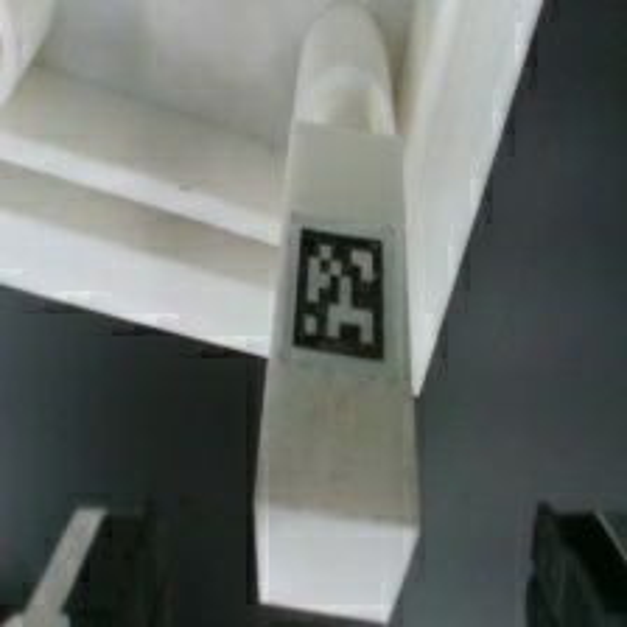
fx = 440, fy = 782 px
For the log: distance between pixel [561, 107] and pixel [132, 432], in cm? About 22.3 cm.
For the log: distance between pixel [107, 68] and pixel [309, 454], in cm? About 12.3 cm.
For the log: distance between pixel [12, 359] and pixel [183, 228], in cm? About 12.3 cm.
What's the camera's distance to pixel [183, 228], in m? About 0.166 m.
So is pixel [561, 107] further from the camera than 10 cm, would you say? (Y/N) Y.
